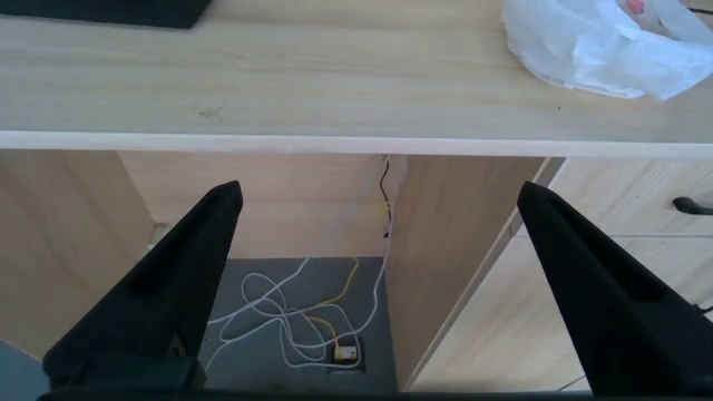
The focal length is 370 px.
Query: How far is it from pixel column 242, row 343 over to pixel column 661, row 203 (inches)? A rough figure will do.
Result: roughly 43 inches
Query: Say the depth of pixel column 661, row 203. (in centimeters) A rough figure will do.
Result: Looks like 41 centimeters.
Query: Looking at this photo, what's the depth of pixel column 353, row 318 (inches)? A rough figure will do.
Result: Roughly 46 inches from the viewpoint.
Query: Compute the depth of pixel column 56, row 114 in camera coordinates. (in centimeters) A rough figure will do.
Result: About 30 centimeters.
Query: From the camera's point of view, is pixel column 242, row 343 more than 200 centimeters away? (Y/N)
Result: N
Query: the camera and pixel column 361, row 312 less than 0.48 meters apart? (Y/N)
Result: N
